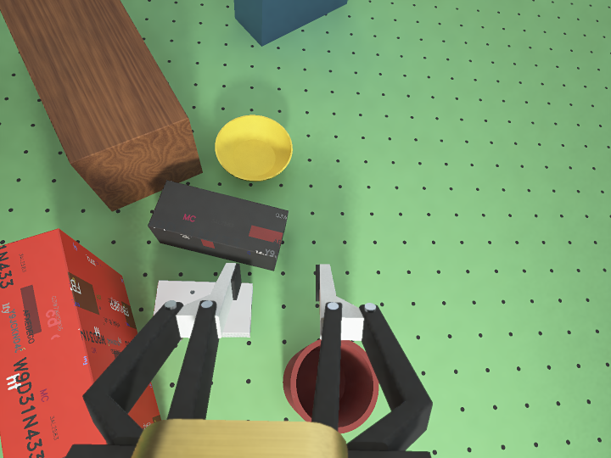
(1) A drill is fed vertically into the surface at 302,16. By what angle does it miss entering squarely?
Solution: 90 degrees.
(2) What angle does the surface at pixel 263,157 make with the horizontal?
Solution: 0 degrees.
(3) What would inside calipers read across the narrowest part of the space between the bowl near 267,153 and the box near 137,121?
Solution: 1.9 cm.
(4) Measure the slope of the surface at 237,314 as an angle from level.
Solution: 0 degrees.
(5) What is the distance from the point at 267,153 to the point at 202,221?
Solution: 13.4 cm.
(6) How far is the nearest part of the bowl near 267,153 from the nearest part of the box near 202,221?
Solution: 3.3 cm.
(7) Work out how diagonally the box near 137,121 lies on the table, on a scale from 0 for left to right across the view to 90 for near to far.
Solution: 59 degrees.
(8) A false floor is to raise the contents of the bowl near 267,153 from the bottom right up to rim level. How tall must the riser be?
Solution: 2.3 cm.
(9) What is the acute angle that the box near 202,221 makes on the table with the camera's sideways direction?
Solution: 12 degrees.
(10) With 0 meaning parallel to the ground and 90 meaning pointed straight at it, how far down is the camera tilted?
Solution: 68 degrees.
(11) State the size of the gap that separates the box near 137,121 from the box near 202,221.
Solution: 2.0 cm.
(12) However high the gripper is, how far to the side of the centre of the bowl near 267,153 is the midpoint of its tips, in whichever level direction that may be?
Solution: 19.6 cm.
